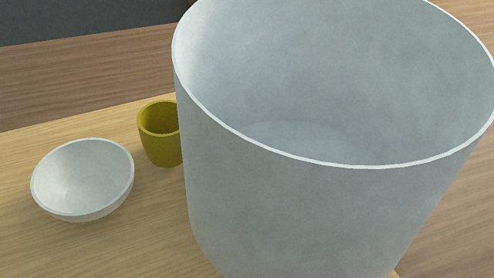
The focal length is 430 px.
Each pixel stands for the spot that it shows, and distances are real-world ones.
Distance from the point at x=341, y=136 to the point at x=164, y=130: 7.4 in
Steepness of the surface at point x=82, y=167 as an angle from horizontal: 46 degrees
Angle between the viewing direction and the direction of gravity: 43 degrees
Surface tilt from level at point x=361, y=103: 89 degrees
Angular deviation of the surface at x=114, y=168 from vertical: 42 degrees
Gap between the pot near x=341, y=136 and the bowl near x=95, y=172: 1.8 in
